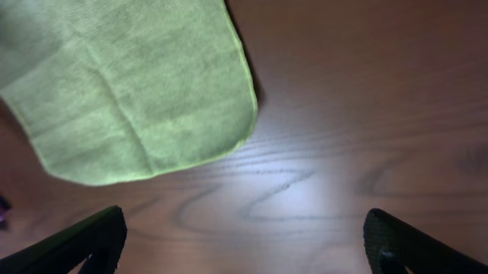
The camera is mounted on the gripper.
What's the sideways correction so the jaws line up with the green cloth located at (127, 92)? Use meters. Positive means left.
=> +0.124
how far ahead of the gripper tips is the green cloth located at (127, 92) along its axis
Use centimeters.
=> 18.8
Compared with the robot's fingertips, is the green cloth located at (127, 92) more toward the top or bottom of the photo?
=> top
